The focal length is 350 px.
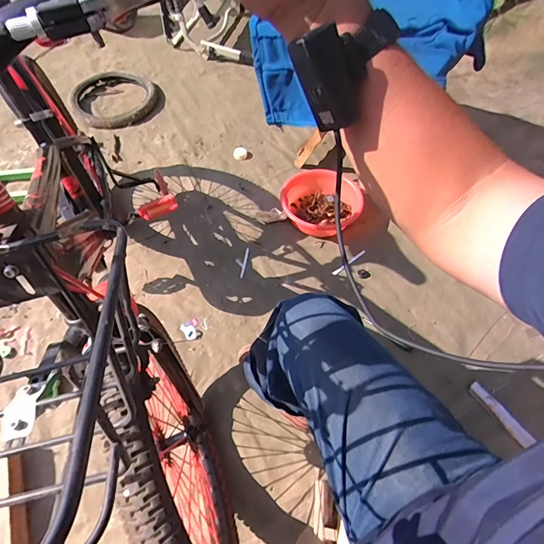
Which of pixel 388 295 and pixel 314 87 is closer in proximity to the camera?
pixel 314 87

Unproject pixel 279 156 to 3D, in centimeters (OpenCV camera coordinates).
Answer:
(2.9, -45.2, 137.4)

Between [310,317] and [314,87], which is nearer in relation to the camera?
[314,87]

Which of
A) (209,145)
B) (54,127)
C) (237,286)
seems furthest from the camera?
(209,145)

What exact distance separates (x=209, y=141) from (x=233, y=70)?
0.50m

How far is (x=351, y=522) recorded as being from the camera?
1.466 ft

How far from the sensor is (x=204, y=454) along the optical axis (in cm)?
74.1

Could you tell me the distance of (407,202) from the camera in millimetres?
298

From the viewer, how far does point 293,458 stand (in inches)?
32.46

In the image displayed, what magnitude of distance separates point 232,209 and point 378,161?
1021 mm

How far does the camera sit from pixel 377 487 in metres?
0.42

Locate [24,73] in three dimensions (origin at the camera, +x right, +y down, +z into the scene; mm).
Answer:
(-518, -414, 736)

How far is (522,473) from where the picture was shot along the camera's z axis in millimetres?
220

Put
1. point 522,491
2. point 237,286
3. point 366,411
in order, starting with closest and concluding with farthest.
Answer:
1. point 522,491
2. point 366,411
3. point 237,286

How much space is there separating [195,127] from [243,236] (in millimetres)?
633

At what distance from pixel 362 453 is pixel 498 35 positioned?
1.85 meters

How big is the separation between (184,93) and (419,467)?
174.7 centimetres

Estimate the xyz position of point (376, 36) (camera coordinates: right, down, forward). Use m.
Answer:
(0.076, -0.172, 0.257)

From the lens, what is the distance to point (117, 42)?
182.0cm

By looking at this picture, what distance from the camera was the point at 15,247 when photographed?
0.937 feet

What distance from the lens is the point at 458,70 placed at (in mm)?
1523

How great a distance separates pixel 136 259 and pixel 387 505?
3.148ft

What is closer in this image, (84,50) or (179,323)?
(179,323)
